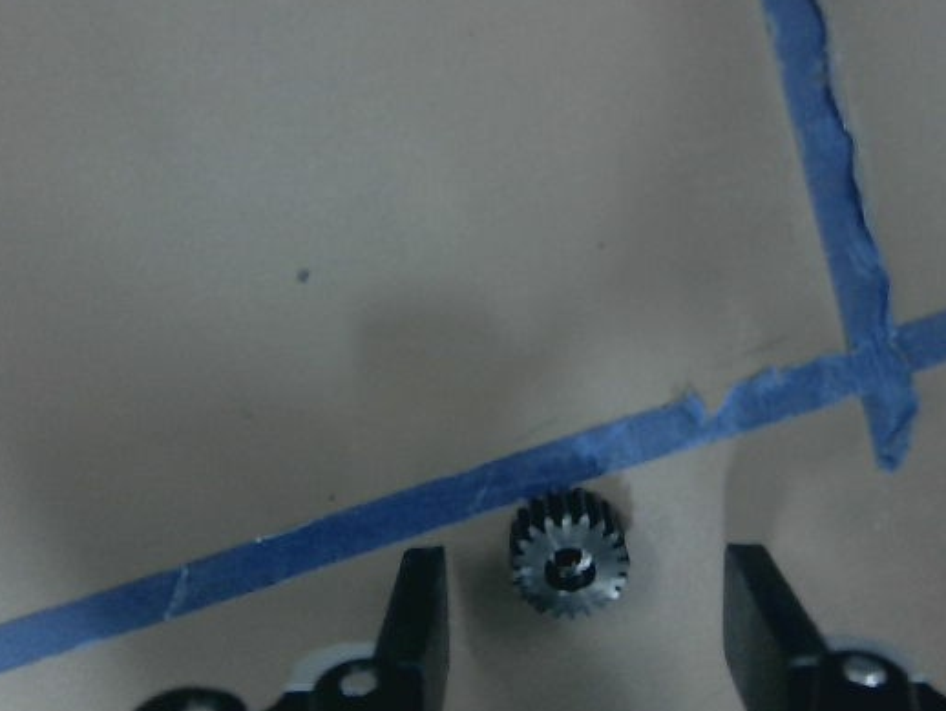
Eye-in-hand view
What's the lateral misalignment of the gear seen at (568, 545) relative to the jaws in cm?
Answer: left: 0.3
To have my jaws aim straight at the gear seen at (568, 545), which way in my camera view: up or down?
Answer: up
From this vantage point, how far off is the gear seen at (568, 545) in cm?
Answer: 15.5
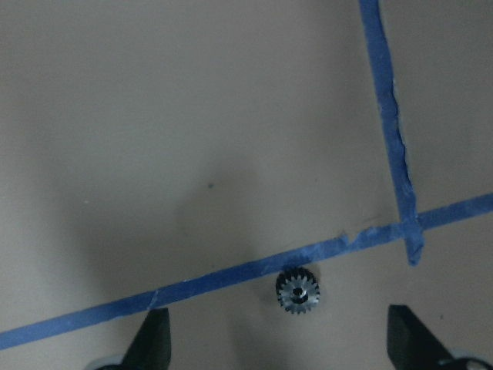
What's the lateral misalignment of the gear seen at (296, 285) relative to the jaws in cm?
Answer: right: 1.2
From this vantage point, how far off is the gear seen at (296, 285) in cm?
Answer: 18.0
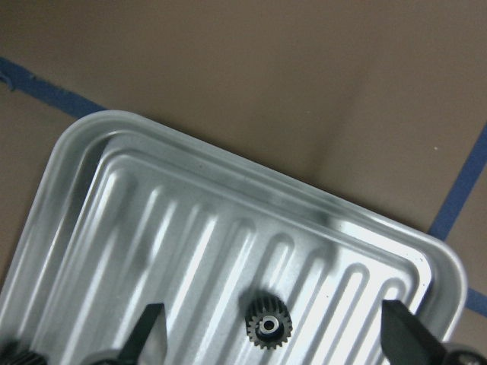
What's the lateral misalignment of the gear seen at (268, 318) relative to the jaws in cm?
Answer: left: 0.1
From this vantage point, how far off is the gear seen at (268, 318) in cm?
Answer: 16.5
